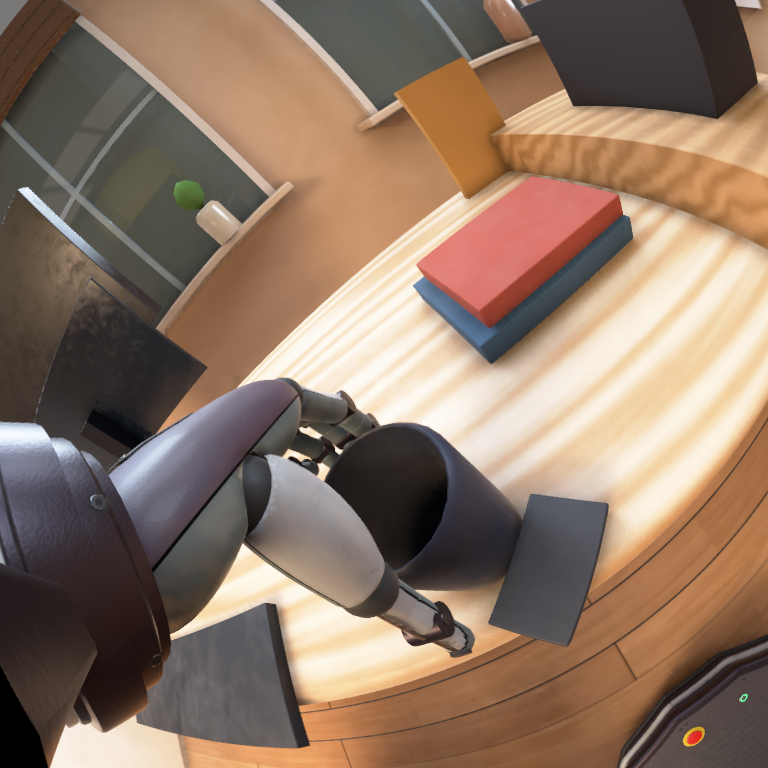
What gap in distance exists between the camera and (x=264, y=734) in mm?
188

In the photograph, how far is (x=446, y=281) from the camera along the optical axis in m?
0.353

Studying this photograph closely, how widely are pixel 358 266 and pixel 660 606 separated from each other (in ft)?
5.199

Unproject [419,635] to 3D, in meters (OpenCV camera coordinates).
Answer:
(0.014, 0.097, 0.099)

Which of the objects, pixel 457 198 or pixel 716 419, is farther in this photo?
pixel 457 198

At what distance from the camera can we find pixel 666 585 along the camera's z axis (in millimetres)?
508

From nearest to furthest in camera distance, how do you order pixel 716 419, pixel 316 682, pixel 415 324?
pixel 716 419 < pixel 316 682 < pixel 415 324

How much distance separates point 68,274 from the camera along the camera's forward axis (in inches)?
15.88

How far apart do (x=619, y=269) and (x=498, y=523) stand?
30.7cm

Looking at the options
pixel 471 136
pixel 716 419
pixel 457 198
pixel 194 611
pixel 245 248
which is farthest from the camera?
pixel 245 248

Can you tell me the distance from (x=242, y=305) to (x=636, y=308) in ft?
4.362

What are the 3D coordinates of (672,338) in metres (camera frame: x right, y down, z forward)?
(0.259, -0.041, 0.212)

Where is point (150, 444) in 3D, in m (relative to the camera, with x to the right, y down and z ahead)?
(-0.058, 0.015, 0.067)

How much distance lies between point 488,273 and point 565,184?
7.43 inches

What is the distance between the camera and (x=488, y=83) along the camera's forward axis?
0.935 m

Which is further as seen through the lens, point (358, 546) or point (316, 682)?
point (316, 682)

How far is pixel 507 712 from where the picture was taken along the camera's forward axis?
53.6 centimetres

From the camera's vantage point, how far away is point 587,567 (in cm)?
15.8

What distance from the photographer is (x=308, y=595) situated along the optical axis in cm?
29.8

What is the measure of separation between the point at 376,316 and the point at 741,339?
48.9 cm

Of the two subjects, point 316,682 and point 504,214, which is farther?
point 504,214

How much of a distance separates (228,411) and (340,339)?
1.544 ft

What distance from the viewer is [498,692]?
59.4 cm
